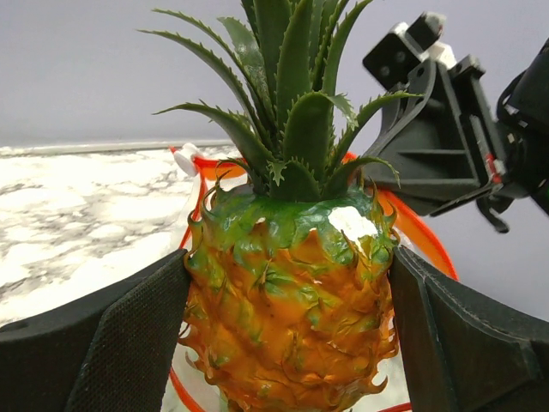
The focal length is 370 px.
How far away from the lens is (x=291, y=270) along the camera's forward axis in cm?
11.9

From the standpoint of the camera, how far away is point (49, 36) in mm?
531

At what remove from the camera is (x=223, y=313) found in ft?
0.277

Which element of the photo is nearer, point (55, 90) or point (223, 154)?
point (55, 90)

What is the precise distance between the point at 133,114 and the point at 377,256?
2.160 feet

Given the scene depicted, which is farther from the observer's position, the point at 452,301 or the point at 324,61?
the point at 324,61

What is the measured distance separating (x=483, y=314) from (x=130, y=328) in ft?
0.292

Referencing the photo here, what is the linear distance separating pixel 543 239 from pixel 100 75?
0.805 meters

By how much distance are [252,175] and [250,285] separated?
1.80 inches

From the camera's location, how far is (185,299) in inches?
5.52

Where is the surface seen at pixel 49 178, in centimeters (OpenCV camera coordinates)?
(-30.8, -3.7, 53.7)

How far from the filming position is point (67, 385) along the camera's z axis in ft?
0.104

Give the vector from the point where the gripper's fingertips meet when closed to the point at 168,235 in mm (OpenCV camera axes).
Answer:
(-150, 20, 374)

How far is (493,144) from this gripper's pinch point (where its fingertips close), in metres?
0.165

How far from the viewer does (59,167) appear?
566 mm

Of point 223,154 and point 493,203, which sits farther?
point 223,154

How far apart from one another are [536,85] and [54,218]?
20.58 inches

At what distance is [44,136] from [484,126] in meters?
0.621

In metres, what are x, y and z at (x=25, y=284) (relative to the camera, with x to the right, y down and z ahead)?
(-0.243, 0.077, 0.383)

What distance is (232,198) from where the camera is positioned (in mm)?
138

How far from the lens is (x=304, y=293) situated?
115 mm

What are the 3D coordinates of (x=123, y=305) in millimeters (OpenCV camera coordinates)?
(-39, 26, 100)

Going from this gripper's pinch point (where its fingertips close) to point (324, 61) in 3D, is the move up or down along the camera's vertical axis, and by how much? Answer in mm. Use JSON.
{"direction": "up", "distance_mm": 68}

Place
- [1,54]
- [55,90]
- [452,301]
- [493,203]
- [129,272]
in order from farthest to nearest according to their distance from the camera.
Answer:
[55,90] → [1,54] → [129,272] → [493,203] → [452,301]

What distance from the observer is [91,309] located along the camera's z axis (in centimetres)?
9.2

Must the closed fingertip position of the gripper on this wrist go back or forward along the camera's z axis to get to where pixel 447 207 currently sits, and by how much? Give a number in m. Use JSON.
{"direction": "forward", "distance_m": 0.096}

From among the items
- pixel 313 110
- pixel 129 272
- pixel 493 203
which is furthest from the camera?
pixel 129 272
